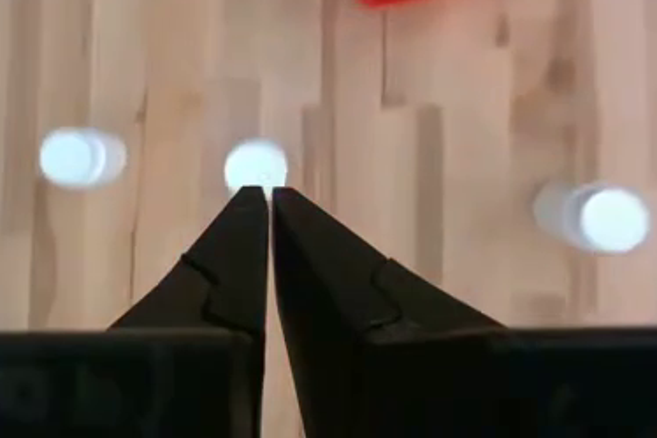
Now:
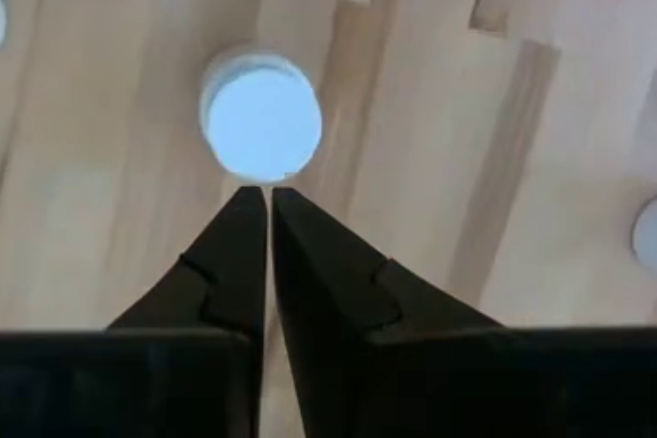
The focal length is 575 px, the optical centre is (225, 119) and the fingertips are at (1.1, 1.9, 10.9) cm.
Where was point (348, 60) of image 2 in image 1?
[316, 140]
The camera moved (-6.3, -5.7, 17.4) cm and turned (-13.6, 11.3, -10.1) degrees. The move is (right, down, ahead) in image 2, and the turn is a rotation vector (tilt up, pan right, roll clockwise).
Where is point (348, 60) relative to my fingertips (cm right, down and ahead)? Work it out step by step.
Same point in image 1: (316, 140)
Lens distortion: small
Corrected for the turn = (316, 140) rotated by (13.6, -11.3, 10.1) degrees = (210, 9)
Disparity in x = 210 - 348 = -138 px
Pixels from centre = 210 - 225 = -15 px
Depth = (focal length × move right - pixels from centre × move ahead) / disparity = (575 × (-6.3) - (-15) × 17.4) / (-138) = (-3622.5 - (-261)) / (-138) = -3361.5 / (-138) = 24.4 cm
Right of the camera = (x - centre x) × depth / focal length = (348 - 225) × 24.4 / 575 = 5.2 cm
Down from the camera = (y - centre y) × depth / focal length = (60 - 119) × 24.4 / 575 = -2.5 cm
From the fingertips = (right, down, depth) - fingertips = (5.2, -2.5, 24.4) - (1.1, 1.9, 10.9) = (4.1, -4.4, 13.5) cm
Is that point where the fingertips would close? no
